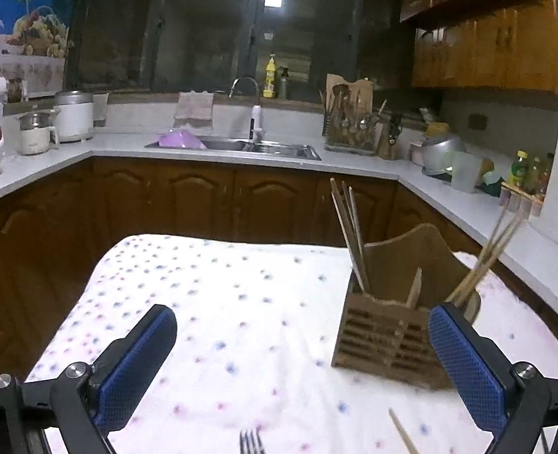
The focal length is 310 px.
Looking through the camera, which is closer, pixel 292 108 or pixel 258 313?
pixel 258 313

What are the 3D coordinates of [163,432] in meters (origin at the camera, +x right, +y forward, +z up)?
(-0.117, 0.240, -0.202)

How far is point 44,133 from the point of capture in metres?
1.074

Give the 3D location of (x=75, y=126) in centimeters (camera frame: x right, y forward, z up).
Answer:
(-108.7, 131.1, 51.2)

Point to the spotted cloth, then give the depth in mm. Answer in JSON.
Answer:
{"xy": [225, 289], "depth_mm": 484}

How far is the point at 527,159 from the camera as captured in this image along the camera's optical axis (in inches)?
38.33

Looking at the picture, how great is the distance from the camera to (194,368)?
0.328 metres

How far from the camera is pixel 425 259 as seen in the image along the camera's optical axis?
0.331 m

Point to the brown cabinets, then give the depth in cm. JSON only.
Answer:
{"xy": [215, 209], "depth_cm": 134.7}

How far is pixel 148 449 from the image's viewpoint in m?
0.217

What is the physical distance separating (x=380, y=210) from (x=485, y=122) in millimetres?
820

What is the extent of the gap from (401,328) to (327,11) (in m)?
2.004

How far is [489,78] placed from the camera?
3.075ft

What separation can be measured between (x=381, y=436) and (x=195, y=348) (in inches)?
9.53

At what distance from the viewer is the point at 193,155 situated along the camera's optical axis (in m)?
1.245

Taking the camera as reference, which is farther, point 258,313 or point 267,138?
point 267,138

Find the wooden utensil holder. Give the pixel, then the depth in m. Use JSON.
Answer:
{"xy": [390, 339], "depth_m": 0.312}

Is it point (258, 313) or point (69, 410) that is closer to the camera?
point (69, 410)

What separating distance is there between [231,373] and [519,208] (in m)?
1.107

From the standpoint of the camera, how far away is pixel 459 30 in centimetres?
109.5
